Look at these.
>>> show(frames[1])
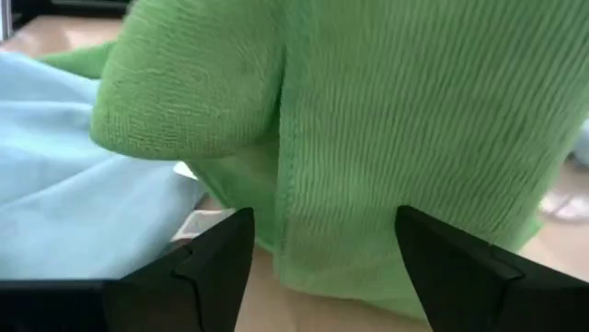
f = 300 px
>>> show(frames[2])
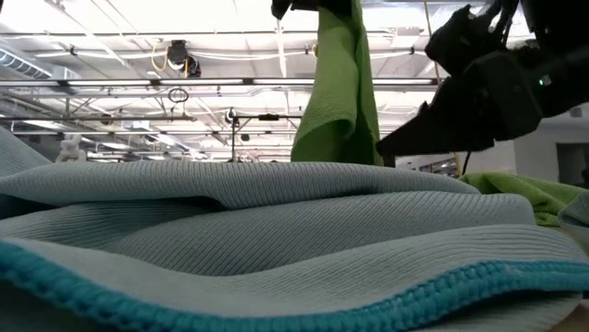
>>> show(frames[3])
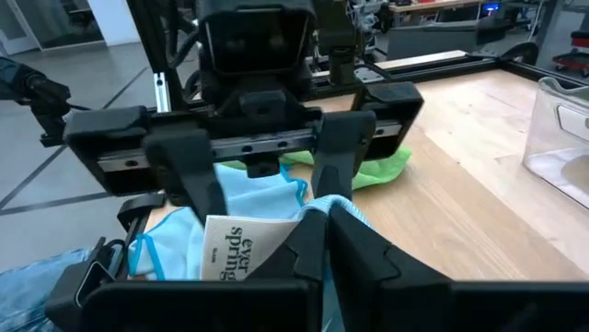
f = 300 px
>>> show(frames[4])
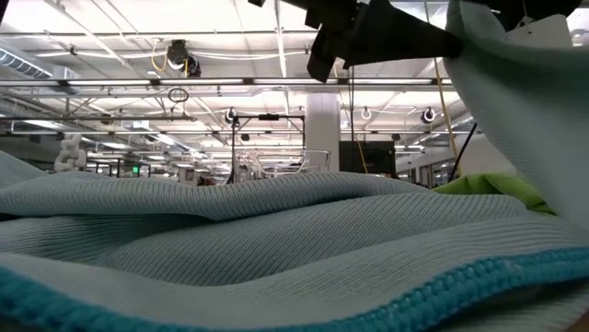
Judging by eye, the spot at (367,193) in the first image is 10.9 cm from the camera.
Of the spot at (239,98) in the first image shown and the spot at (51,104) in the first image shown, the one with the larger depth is the spot at (51,104) in the first image shown.
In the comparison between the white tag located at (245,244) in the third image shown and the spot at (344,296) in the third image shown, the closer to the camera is the spot at (344,296) in the third image shown.
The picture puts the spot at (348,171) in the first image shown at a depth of 10.5 cm.
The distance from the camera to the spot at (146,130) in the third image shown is 14.5 cm.
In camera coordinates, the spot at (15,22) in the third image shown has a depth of 440.0 cm.
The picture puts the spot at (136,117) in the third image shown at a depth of 14.1 cm.
